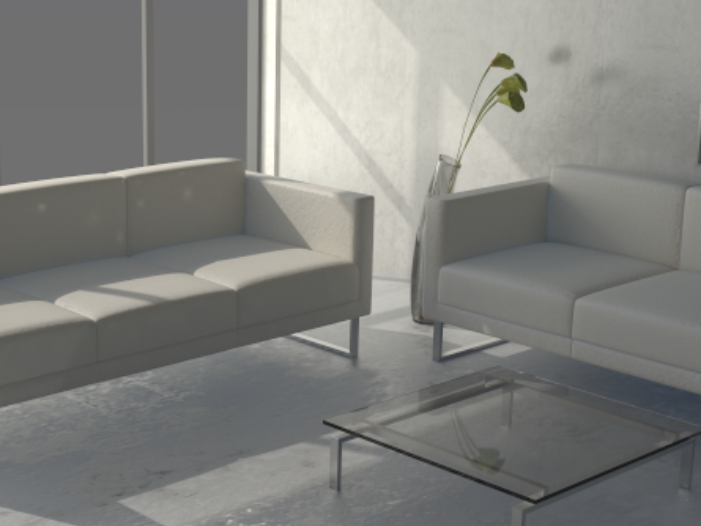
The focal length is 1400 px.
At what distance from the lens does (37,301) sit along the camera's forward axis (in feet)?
14.1

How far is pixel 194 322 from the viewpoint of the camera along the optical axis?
4460 mm

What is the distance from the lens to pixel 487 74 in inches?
227

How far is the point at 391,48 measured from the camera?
20.0ft

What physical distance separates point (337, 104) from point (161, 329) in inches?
90.1

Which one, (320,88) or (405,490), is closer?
(405,490)

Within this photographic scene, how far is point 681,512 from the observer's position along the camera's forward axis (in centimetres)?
383

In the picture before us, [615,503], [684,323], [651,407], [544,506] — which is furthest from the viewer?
[651,407]

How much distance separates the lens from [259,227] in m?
5.33

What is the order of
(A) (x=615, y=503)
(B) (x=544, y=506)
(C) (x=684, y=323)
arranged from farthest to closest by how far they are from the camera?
(C) (x=684, y=323)
(A) (x=615, y=503)
(B) (x=544, y=506)

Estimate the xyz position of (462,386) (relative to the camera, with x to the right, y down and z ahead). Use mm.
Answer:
(332, 370, 4213)

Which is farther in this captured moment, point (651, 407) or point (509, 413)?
point (651, 407)

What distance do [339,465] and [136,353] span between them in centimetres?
84

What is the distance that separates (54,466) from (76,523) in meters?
0.41

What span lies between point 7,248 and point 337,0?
229 cm

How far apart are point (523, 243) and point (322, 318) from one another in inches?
34.6

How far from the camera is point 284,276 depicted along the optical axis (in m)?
4.74

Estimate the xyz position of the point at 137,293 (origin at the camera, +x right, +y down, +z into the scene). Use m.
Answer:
(-0.68, 0.10, 4.43)

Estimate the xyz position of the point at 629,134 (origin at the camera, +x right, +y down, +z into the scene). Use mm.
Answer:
(1036, -478, 5336)

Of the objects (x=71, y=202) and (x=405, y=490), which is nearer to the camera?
(x=405, y=490)

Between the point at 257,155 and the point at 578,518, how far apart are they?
4493 millimetres

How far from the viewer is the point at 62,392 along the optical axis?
4610 millimetres

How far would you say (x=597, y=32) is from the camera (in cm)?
536
